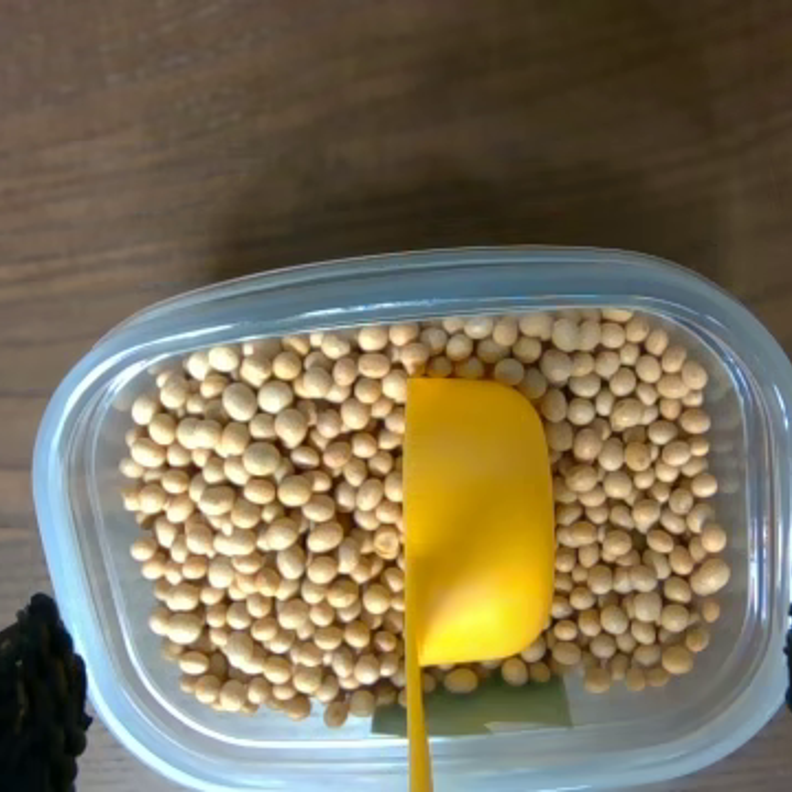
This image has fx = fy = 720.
the beans left-right relation to gripper - Left.
end effector approach distance the yellow scoop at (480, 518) - 52 mm.
end effector approach distance the beans - 64 mm.
